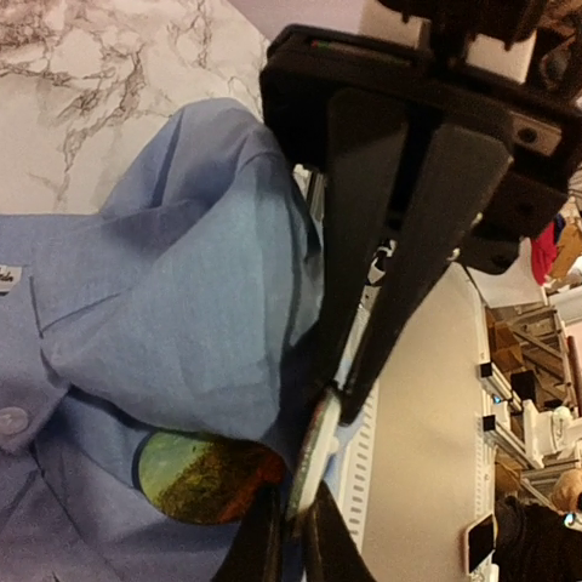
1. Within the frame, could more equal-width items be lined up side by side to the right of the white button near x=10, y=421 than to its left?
yes
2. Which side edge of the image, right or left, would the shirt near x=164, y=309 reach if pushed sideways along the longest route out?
right
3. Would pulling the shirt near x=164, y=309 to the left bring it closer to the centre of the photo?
no
